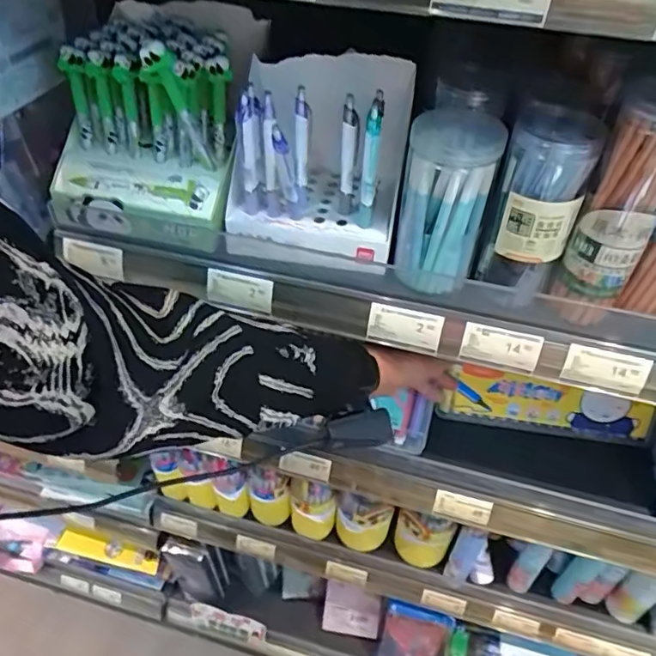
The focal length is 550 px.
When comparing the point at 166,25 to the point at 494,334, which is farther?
the point at 166,25

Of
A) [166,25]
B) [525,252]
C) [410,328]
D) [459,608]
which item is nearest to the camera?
[525,252]

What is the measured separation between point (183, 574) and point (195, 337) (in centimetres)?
80.7

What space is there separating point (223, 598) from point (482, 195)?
96.6 centimetres

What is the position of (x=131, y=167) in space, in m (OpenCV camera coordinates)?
(-0.189, -0.154, 0.532)

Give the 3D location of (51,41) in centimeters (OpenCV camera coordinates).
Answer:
(-25.4, -26.4, 51.0)

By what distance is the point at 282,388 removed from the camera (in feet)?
1.460

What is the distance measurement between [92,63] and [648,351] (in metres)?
0.534

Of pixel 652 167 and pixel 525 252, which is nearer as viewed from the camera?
pixel 652 167

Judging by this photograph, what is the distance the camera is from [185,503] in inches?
35.43

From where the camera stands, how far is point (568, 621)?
80.6 centimetres

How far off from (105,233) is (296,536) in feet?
1.835

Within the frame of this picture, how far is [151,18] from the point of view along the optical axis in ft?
1.833

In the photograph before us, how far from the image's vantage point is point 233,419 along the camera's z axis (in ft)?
1.385

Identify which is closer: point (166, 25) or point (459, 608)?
point (166, 25)

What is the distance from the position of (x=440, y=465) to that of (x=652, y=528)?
23.8cm

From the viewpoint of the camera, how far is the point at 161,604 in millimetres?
1108

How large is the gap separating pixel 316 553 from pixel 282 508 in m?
0.087

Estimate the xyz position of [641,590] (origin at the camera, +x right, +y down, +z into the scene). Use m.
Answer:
(0.439, 0.367, 0.775)

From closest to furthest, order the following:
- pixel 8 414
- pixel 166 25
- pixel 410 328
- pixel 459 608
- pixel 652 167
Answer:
pixel 8 414 < pixel 652 167 < pixel 410 328 < pixel 166 25 < pixel 459 608

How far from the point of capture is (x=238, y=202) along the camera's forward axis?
505mm

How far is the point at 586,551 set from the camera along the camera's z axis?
64.3 cm

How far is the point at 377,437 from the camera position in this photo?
52.9 centimetres
